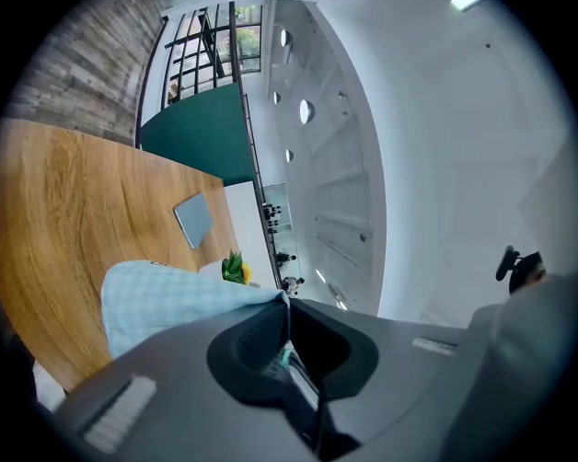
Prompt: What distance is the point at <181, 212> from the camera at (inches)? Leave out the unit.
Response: 14.6

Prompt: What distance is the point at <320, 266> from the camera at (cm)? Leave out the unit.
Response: 612.8

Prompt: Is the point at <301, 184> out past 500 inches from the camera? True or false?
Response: False

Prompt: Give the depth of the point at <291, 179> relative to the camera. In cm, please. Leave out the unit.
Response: 555.1

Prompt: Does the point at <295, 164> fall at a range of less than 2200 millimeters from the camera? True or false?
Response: False

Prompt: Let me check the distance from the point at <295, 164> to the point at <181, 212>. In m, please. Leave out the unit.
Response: 5.525

